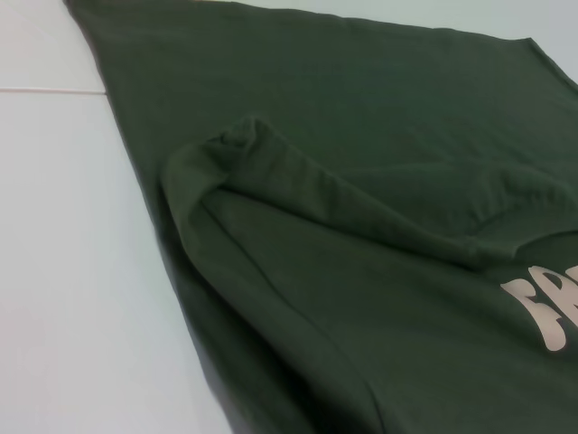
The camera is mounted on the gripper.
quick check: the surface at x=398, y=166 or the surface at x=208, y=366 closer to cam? the surface at x=208, y=366
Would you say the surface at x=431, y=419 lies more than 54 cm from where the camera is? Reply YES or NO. NO
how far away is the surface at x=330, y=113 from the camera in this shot ~39.1 cm
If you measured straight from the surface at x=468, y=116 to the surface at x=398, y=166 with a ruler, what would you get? ~12.4 cm
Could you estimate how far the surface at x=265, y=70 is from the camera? ~40.1 cm
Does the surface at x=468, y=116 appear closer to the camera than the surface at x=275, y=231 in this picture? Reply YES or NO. NO
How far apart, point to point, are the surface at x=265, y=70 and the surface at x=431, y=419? ~26.4 cm
